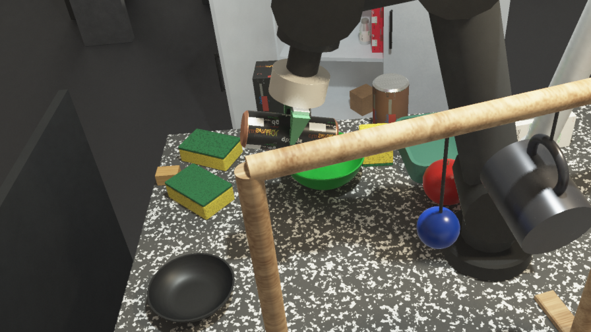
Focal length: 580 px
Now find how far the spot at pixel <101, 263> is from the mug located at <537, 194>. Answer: 1.053 metres
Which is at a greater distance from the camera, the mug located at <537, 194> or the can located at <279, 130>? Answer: the can
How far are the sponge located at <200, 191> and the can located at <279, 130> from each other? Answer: 0.326 metres
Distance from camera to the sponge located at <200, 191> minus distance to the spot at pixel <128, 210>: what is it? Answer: -1.096 metres
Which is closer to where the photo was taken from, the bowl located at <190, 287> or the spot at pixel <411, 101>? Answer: the bowl located at <190, 287>
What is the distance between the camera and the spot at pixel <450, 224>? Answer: 0.564 metres
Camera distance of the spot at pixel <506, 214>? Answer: 0.587 metres
